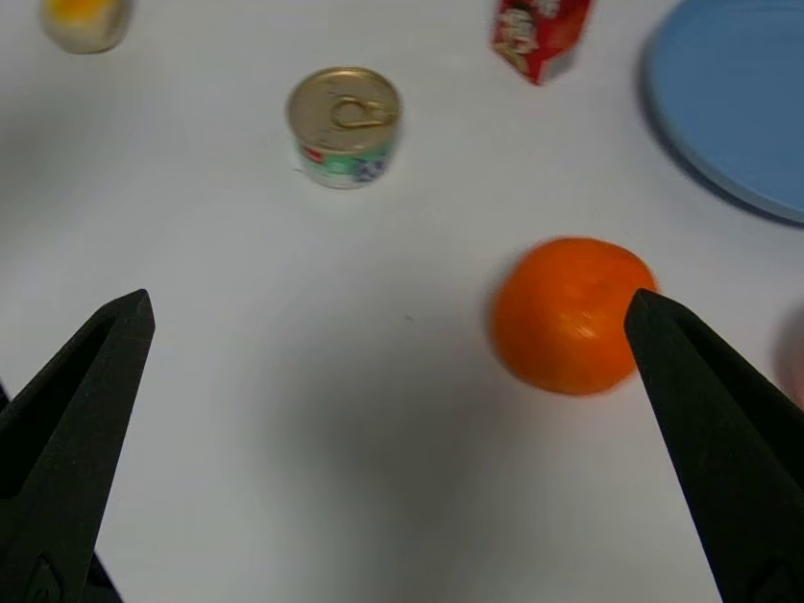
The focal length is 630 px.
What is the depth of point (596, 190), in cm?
36.7
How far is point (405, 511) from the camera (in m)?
0.297
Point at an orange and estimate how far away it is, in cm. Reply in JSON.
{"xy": [569, 313], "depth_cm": 26.3}
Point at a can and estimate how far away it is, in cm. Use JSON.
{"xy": [344, 126], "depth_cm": 35.1}
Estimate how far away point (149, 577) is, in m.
0.290
